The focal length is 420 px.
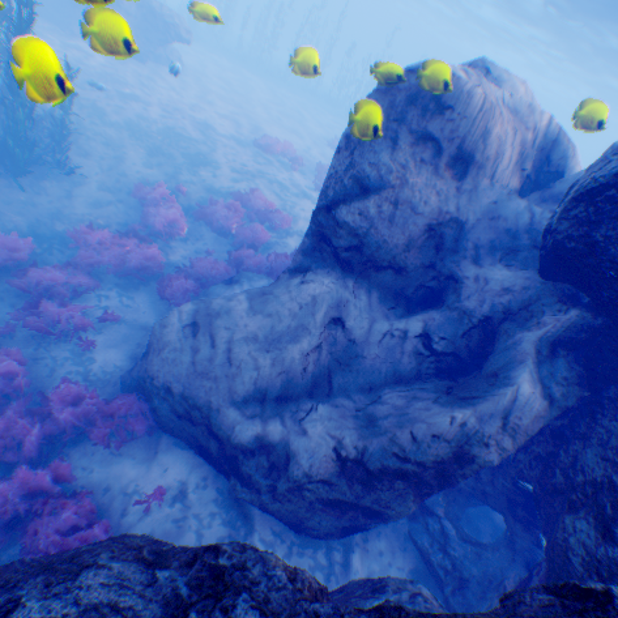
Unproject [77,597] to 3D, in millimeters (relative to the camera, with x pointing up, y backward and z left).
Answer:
(-2165, -3104, 1721)

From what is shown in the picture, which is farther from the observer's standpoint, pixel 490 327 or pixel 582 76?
pixel 582 76

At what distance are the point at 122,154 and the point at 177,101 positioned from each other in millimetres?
7941

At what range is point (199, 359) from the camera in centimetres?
785

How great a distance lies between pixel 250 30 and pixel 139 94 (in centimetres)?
6286

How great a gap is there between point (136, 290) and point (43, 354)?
2812 millimetres

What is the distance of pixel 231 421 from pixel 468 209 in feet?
18.4

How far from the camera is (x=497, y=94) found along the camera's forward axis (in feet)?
25.7

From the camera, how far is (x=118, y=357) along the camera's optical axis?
10.1 m

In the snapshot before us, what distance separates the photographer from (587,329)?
5.84 m

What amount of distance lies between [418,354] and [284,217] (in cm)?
956

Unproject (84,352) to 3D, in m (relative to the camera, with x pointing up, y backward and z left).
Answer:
(-1.05, -10.18, 5.28)

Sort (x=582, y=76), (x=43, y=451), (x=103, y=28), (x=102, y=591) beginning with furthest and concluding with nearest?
(x=582, y=76) → (x=43, y=451) → (x=103, y=28) → (x=102, y=591)

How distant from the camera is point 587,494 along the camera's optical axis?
185 inches

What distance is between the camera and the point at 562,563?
4.29 metres

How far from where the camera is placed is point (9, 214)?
1238cm

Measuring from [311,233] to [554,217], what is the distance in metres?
4.34

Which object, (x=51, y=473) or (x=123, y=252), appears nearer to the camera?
(x=51, y=473)

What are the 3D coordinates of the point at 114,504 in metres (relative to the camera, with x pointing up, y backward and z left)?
(-3.40, -7.23, 3.34)

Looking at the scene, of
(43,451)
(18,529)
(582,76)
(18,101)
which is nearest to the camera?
(18,529)

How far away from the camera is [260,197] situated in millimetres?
16365

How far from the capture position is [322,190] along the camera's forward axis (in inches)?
306

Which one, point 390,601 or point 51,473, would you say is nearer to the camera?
point 390,601
